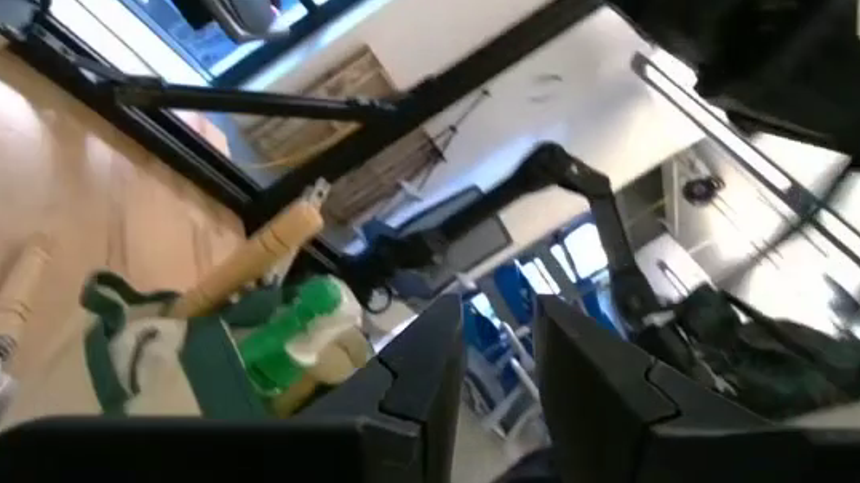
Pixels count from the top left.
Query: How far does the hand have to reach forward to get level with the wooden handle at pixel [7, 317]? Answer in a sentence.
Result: The fingertips would come level with the wooden handle at pixel [7, 317] after a forward move of 15.7 cm.
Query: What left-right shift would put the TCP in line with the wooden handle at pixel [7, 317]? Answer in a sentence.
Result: With respect to the gripper tips, the lateral displacement of the wooden handle at pixel [7, 317] is 26.0 cm left.
